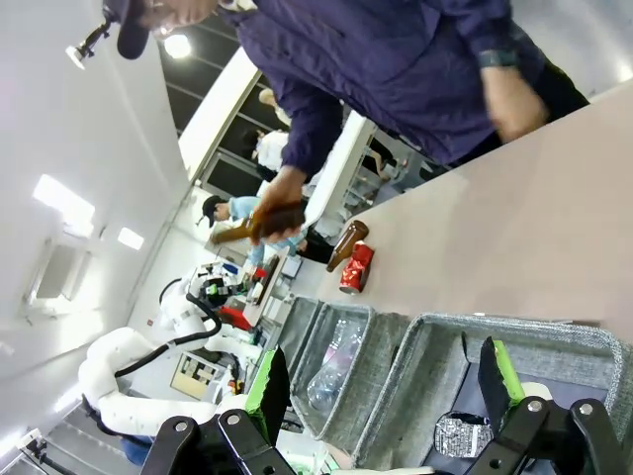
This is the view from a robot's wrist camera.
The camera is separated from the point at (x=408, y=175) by 2.32 m.
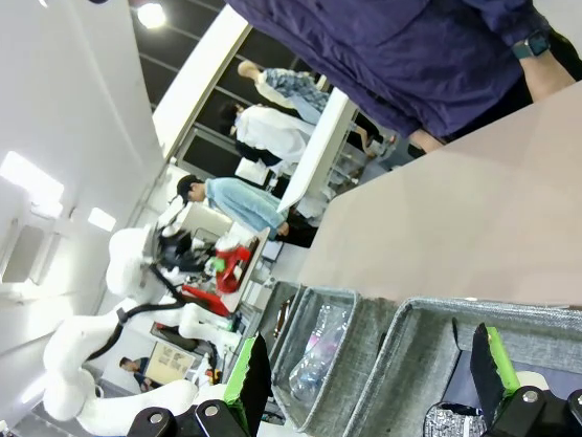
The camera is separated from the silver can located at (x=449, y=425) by 0.29 m.
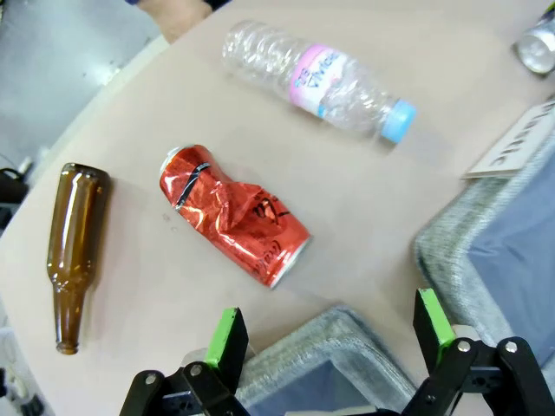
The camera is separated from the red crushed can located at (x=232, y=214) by 0.22 m.
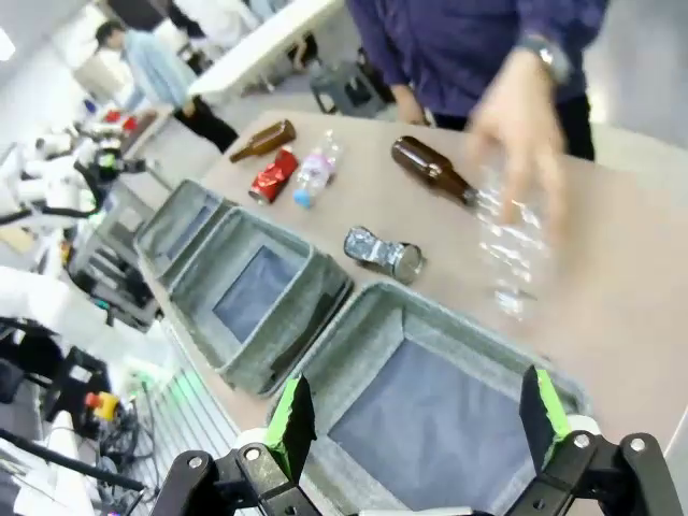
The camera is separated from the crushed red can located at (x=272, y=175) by 0.77 m.
